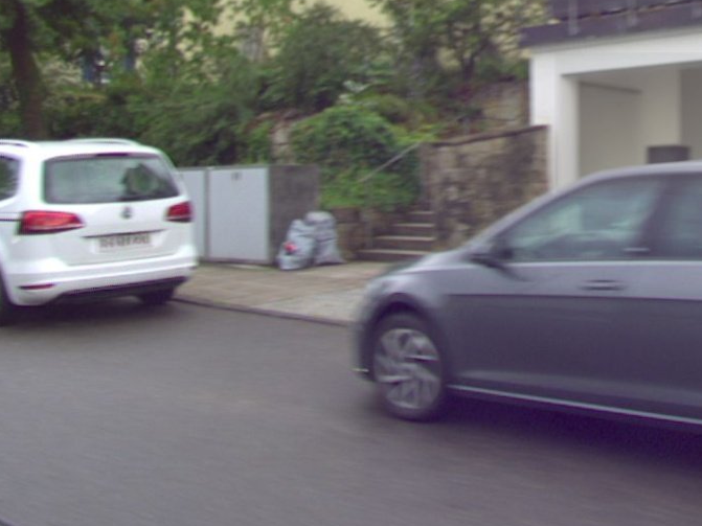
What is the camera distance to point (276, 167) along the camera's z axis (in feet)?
45.3

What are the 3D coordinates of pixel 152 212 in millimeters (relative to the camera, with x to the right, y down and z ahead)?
(-1849, -490, 10461)

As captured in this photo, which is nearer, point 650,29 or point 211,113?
point 650,29

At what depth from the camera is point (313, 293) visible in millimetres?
11178

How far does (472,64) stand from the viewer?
17496 millimetres

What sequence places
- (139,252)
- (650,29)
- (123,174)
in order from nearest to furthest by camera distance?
1. (139,252)
2. (123,174)
3. (650,29)

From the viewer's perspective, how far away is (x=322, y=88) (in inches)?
636

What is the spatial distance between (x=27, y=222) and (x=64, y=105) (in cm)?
1502

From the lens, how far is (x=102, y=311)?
10548 mm

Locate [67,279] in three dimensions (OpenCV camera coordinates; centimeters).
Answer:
(-246, 11, 994)

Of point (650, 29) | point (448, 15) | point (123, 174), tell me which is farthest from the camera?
point (448, 15)

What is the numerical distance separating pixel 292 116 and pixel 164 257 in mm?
6168

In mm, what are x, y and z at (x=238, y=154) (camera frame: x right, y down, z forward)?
(-1715, -1682, 16911)

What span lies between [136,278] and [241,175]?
3.99 m

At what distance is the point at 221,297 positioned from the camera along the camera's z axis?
11.1m

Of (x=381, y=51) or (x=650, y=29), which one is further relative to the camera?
(x=381, y=51)

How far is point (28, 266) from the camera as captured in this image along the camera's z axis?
9.87 m

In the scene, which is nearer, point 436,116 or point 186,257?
point 186,257

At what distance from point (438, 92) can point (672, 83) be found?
16.7 feet

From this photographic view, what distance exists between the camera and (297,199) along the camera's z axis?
14.0m

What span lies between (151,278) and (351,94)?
625cm

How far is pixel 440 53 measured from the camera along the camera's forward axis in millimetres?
20623

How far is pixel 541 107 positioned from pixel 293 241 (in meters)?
5.30
